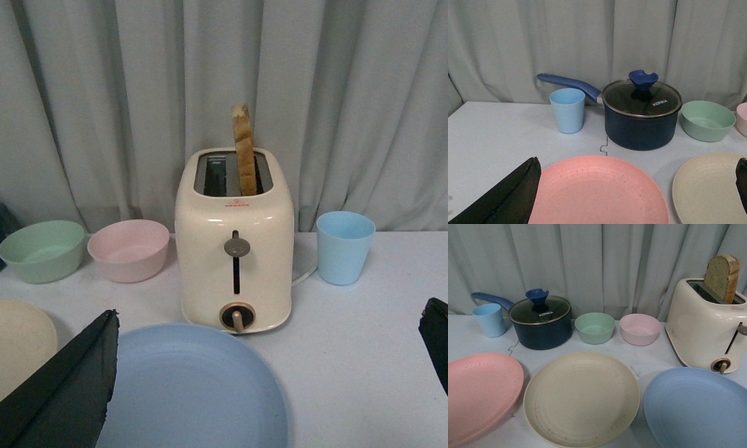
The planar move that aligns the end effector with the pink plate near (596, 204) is 33 mm left and 253 mm down.
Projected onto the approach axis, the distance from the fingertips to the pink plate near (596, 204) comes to 177 mm.
